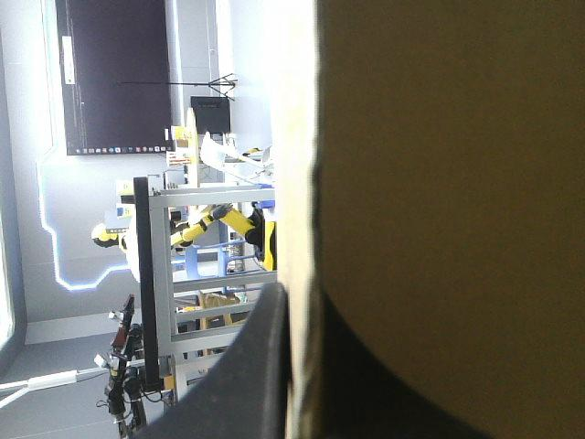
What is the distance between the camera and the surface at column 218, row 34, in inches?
It's about 204.8 in away.
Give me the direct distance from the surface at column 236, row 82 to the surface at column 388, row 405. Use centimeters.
That's roughly 511.7 cm.
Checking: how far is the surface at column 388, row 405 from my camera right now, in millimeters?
I'd say 65 mm.
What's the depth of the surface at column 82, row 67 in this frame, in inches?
Approximately 197.1 in.
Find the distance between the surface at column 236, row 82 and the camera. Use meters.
Its depth is about 4.982 m.
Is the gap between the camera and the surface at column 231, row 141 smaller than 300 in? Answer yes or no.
yes
